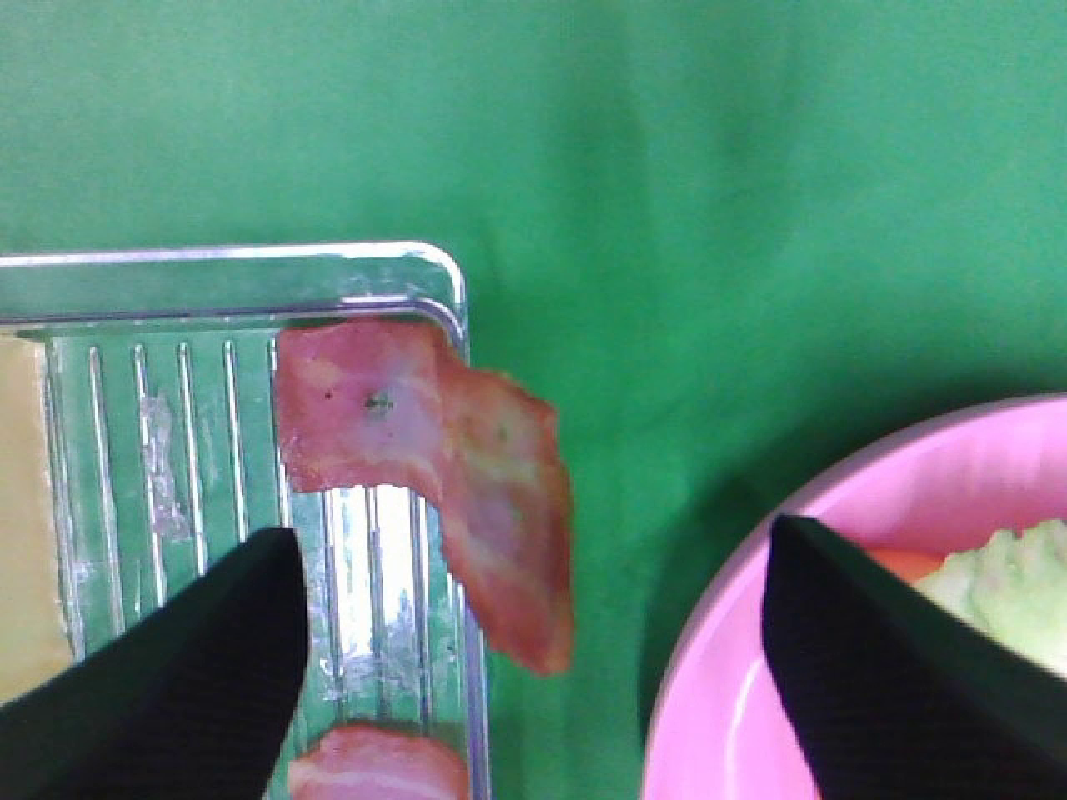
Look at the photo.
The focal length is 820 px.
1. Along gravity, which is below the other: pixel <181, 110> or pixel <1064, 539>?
Pixel <181, 110>.
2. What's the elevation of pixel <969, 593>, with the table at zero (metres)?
0.030 m.
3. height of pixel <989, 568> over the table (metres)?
0.031 m.
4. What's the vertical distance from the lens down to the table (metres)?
0.210 m.
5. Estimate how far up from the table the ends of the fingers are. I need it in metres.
0.093 m.
